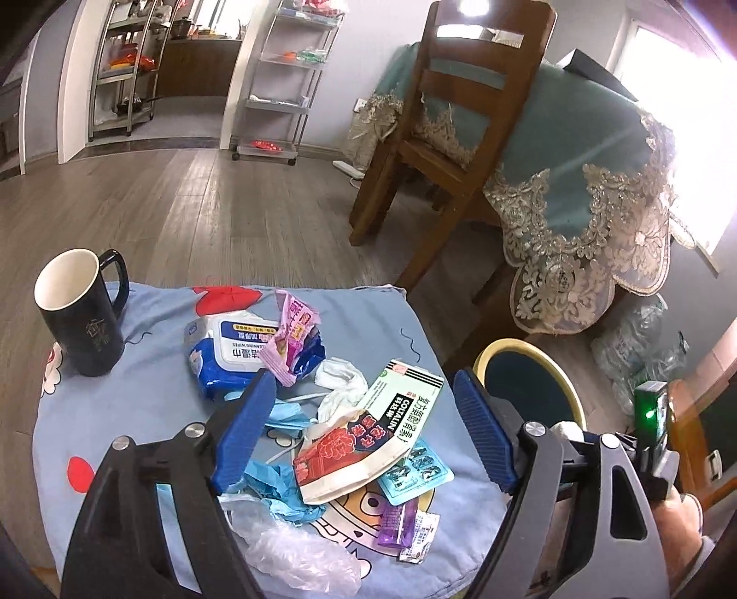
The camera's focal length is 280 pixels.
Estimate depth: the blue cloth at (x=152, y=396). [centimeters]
21.4 centimeters
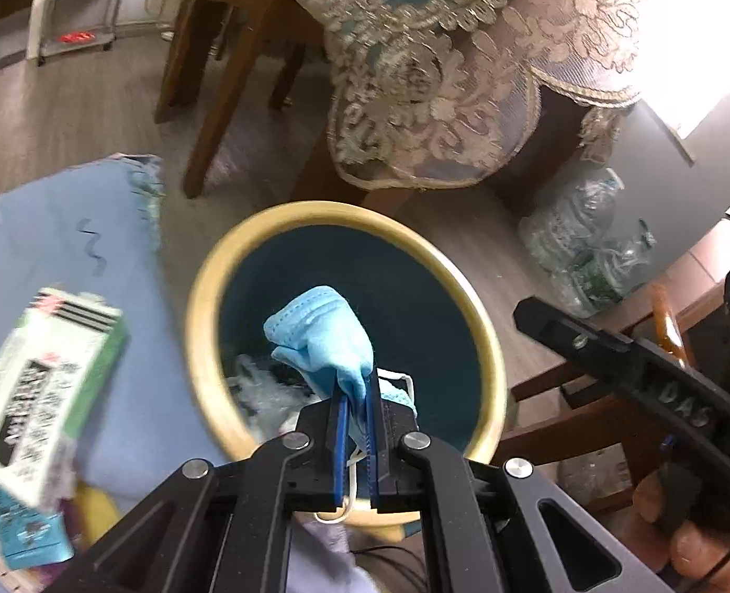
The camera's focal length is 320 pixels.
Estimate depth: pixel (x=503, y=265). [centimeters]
96.1 centimeters
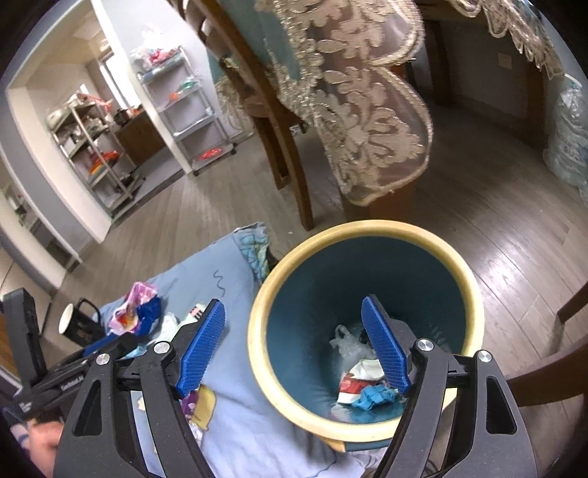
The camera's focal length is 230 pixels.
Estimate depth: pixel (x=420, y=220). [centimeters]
57.9 centimeters
